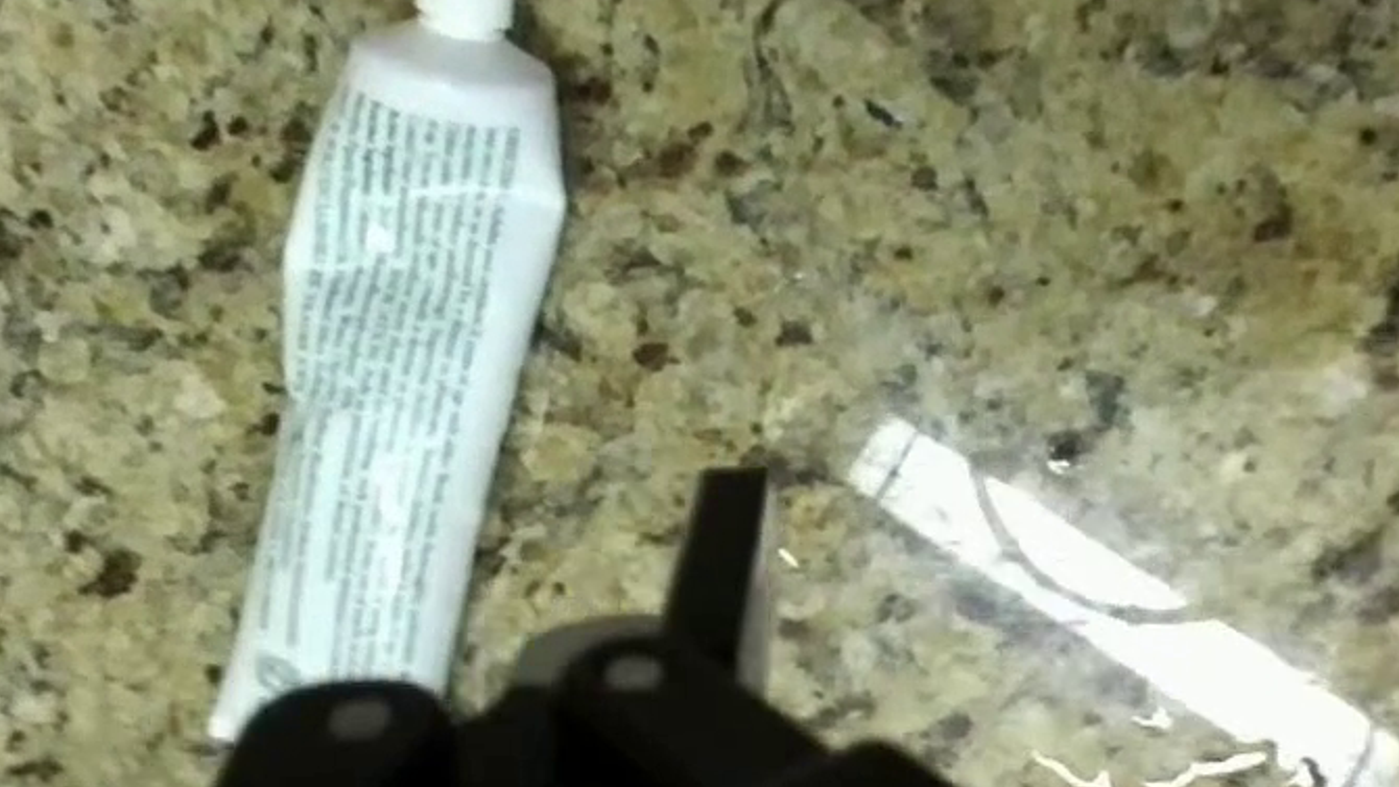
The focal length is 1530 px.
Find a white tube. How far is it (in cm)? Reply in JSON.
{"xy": [399, 372], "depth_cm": 28.2}
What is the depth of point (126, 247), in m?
0.310
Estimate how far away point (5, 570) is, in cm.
32.5
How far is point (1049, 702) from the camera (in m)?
0.298
